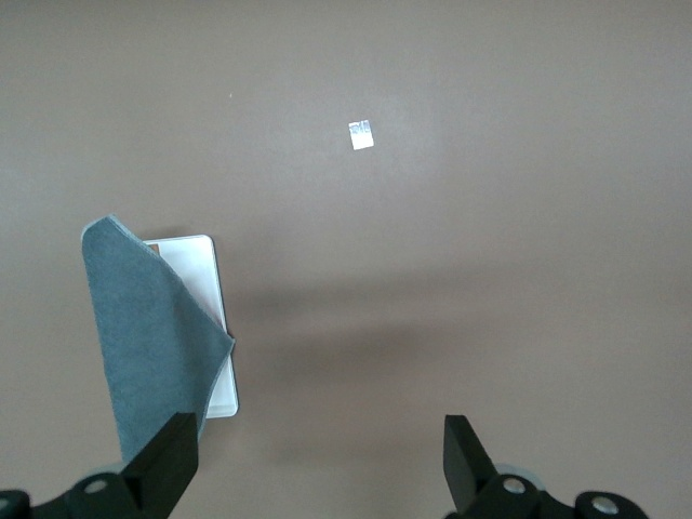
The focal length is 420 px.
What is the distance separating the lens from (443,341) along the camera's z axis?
0.535 metres

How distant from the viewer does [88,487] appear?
10.2cm

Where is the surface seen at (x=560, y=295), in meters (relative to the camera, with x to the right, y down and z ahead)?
(0.265, 0.040, 0.524)

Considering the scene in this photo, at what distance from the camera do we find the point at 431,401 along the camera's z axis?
0.547m

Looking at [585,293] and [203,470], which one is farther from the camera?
[203,470]

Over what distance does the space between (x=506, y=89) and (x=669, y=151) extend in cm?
21.1

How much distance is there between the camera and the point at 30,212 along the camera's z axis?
51.9cm

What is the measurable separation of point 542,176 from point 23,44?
63.4 cm

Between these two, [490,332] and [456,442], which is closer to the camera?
[456,442]

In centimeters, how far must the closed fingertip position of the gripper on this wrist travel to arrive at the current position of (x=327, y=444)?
43.4

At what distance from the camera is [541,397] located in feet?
1.785

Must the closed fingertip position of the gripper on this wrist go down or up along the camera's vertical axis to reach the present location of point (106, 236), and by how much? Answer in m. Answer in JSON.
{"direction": "up", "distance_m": 0.087}

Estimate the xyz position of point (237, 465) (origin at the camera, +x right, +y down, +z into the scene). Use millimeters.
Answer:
(-152, 273, 565)

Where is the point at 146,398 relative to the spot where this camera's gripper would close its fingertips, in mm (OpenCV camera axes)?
(-176, 61, 218)

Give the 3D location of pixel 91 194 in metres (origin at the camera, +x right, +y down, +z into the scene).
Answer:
(-0.320, -0.087, 0.515)

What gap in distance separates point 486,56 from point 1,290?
0.667 metres

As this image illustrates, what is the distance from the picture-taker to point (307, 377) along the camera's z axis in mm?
545

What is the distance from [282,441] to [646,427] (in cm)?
48.1

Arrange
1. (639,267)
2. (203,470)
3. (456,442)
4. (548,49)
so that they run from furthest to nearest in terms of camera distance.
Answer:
1. (203,470)
2. (639,267)
3. (548,49)
4. (456,442)

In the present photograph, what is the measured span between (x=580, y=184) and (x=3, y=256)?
724mm

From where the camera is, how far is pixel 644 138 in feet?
1.620

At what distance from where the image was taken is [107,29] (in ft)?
1.594

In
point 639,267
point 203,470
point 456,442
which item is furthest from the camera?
point 203,470

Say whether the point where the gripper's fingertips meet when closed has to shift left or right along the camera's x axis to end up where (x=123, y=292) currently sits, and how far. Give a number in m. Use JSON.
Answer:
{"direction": "left", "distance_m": 0.194}

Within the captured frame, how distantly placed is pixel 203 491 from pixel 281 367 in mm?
213

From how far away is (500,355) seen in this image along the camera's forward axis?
1.760 ft
